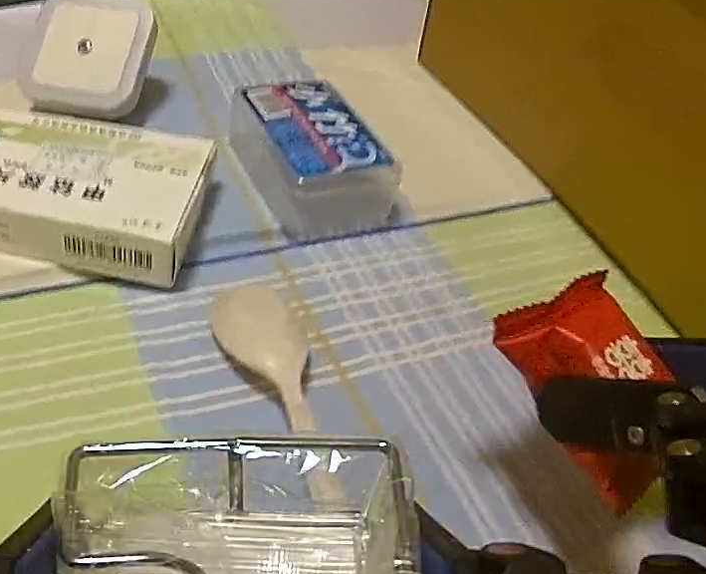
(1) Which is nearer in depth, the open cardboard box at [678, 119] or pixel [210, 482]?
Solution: Pixel [210, 482] is the nearer one.
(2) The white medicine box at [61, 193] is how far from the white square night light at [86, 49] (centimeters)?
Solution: Estimated: 10.7 centimeters.
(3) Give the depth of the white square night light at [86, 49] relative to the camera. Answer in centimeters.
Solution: Around 34.5 centimeters.
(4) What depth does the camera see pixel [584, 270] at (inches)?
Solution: Pixel [584, 270] sits about 13.8 inches away.
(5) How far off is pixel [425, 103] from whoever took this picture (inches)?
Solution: I'd say 17.1 inches.
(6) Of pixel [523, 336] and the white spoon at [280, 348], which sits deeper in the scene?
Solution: The white spoon at [280, 348] is further away.
